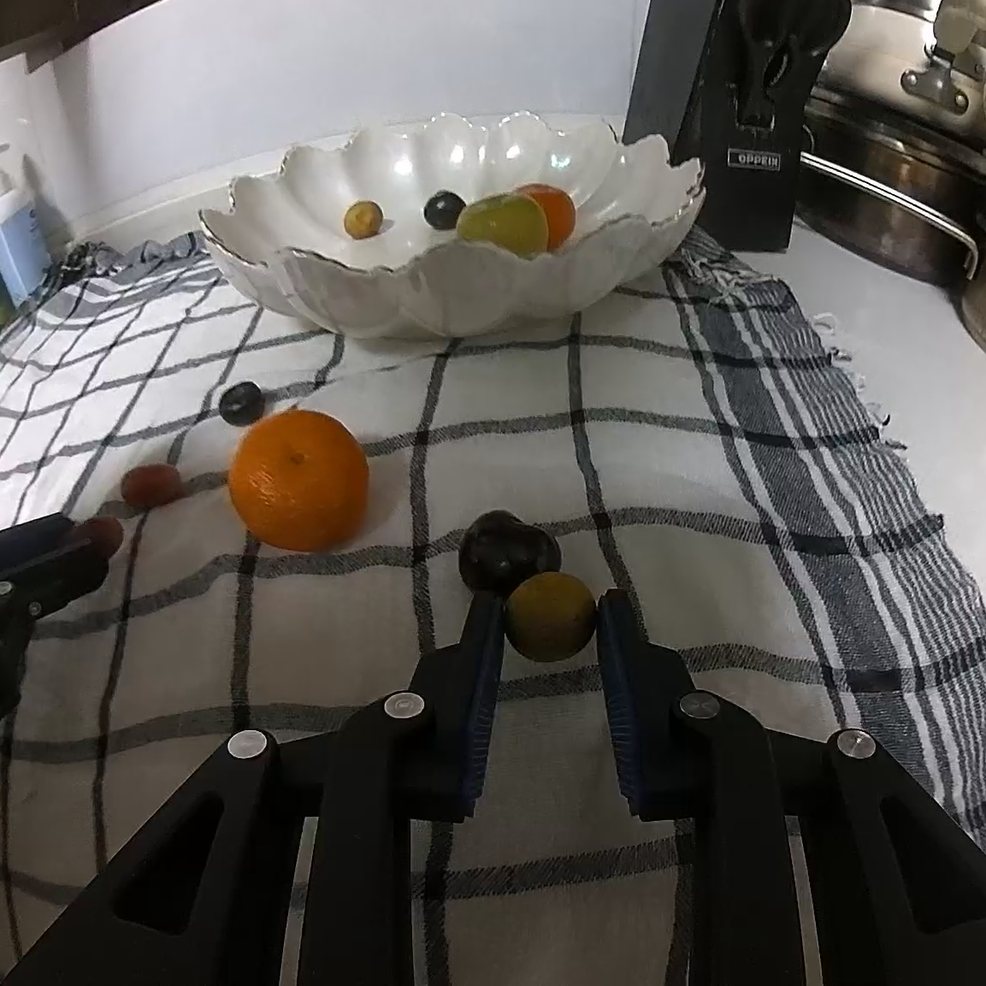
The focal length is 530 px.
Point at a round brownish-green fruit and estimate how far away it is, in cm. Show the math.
Pixel: (549, 613)
Opposite edges: (550, 571), (550, 661)
Span in the image = 661 - 571 = 90 px
True span ≈ 2.1 cm
Depth = focal length * true span / span in the image = 530 * 2.1 / 90 = 12.4 cm
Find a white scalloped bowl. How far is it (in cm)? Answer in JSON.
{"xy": [411, 281], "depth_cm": 17.5}
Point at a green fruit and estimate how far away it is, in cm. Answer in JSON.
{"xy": [510, 223], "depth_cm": 24.0}
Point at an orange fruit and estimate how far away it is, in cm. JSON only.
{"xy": [297, 470], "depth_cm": 14.4}
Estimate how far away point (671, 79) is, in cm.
28.0
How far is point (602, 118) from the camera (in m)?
0.415
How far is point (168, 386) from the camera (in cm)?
22.6
